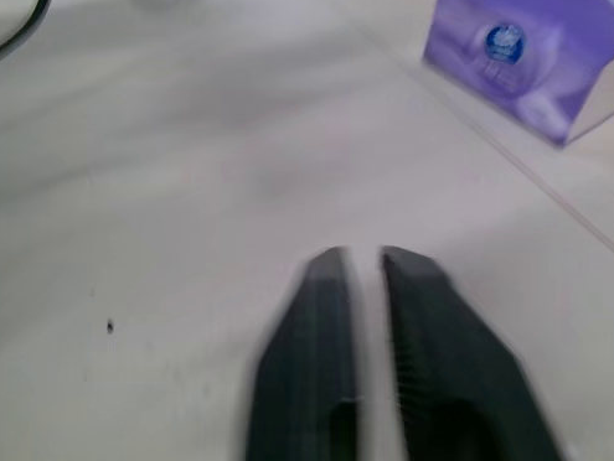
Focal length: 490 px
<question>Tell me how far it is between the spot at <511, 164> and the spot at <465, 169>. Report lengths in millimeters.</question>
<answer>28 mm</answer>
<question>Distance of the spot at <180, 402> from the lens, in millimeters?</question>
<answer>180 mm</answer>
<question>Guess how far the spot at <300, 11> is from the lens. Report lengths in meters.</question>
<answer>0.37 m</answer>
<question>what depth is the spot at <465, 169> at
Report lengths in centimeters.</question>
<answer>27 cm</answer>
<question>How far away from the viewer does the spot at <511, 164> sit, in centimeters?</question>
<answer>28 cm</answer>
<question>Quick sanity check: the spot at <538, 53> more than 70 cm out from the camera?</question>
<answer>no</answer>
